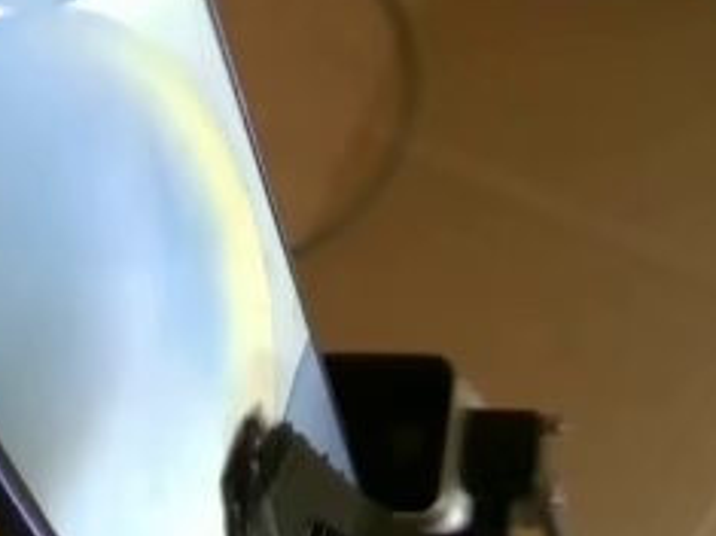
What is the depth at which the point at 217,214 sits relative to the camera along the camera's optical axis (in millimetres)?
154

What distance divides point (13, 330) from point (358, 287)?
0.85 m

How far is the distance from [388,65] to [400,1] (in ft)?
0.22

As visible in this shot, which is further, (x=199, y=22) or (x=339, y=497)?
(x=339, y=497)

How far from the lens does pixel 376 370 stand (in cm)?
26.5

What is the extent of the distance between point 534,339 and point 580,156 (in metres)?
0.17

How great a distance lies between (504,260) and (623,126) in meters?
0.15

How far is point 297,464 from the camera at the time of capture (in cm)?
16.7

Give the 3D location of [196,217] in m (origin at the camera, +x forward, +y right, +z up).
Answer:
(0.148, -0.024, 0.008)

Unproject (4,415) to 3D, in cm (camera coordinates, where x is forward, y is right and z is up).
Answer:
(10.9, -4.1, -1.7)

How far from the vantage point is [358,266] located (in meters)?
0.97

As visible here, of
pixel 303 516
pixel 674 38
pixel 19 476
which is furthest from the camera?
pixel 674 38

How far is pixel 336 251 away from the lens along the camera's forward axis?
3.190 ft

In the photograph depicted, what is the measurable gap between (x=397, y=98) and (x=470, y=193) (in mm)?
114

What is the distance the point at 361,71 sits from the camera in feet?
2.97

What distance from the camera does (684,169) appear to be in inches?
36.33

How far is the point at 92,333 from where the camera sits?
125 mm

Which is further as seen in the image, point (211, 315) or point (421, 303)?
point (421, 303)

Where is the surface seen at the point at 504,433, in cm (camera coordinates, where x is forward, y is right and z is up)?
(25.8, 3.5, -4.2)

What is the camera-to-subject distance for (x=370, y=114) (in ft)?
3.20

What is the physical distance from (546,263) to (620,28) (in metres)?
0.21

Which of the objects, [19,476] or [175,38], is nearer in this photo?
[19,476]

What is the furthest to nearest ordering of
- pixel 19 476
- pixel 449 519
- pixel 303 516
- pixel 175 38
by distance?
pixel 449 519 → pixel 303 516 → pixel 175 38 → pixel 19 476
